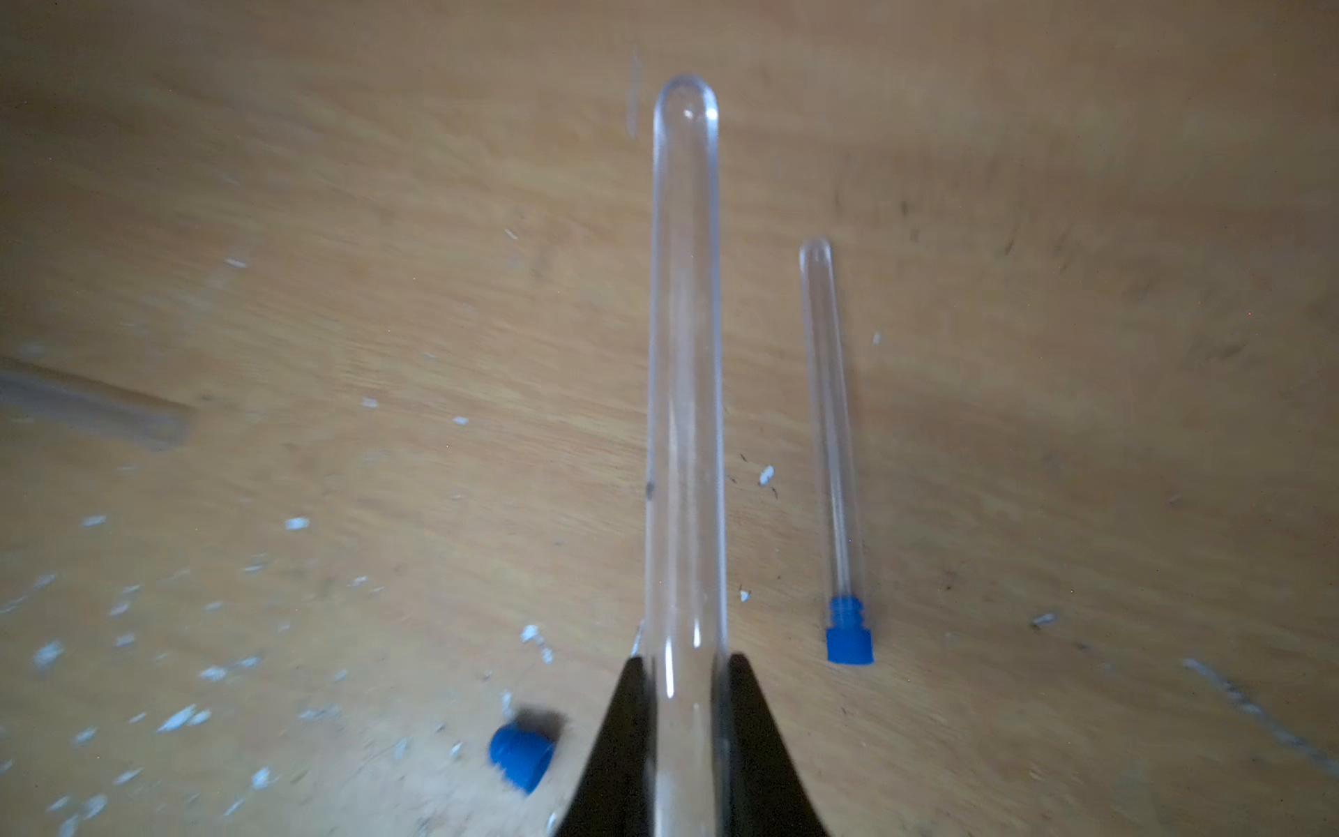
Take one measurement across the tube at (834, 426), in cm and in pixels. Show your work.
Real size ≈ 16.1 cm
Opposite edges: (821, 239), (851, 664)
Size in pixels = √((851 - 821)² + (664 - 239)²) = 426 px
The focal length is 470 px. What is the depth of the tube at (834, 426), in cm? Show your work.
Depth = focal length · real size / size in pixels = 470 · 16.1 / 426 = 17.8 cm
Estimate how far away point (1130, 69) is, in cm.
21.7
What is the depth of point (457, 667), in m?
0.184
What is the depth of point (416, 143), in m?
0.254
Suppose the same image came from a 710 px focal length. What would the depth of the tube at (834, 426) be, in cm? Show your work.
Depth = focal length · real size / size in pixels = 710 · 16.1 / 426 = 26.8 cm
